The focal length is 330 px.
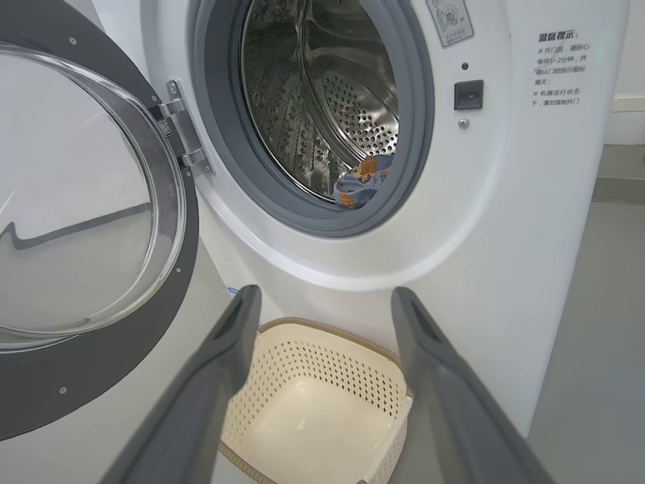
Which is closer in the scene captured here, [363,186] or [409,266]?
[409,266]

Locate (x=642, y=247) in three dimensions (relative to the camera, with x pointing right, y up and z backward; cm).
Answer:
(70.7, -1.1, -71.1)

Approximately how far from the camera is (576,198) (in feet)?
0.816

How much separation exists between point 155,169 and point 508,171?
425 mm

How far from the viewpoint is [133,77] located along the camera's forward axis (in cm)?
40.7

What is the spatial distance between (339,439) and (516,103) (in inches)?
20.21

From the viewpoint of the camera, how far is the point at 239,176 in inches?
19.51

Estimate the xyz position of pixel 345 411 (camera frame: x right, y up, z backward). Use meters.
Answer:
(0.040, -0.286, -0.556)

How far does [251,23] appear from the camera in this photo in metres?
0.432

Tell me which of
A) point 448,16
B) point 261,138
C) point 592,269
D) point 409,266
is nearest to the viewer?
point 448,16

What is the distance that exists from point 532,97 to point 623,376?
0.512 meters

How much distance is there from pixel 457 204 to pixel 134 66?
42.9 centimetres

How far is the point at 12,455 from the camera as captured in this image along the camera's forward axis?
1.894 ft

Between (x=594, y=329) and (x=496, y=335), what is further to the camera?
(x=594, y=329)

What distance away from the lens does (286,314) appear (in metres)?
0.614

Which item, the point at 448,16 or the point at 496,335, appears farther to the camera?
the point at 496,335

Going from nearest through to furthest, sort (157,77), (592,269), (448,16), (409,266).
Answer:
(448,16)
(409,266)
(157,77)
(592,269)

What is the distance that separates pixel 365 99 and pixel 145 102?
425 millimetres

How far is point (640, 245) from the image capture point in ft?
2.348

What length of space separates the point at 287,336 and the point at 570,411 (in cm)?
44.2

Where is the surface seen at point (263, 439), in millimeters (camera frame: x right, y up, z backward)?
(-97, -328, -539)

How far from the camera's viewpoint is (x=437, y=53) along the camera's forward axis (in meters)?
0.263

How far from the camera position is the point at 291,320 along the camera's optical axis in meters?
0.564
